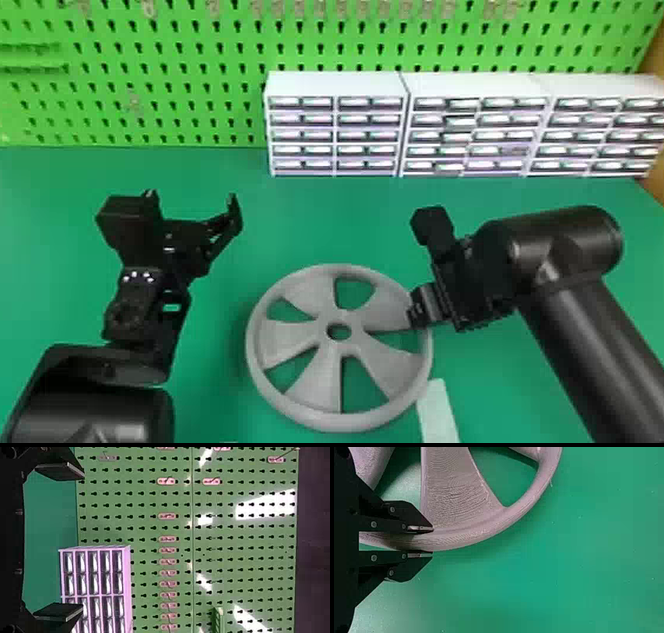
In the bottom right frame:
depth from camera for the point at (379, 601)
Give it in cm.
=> around 25.3 cm
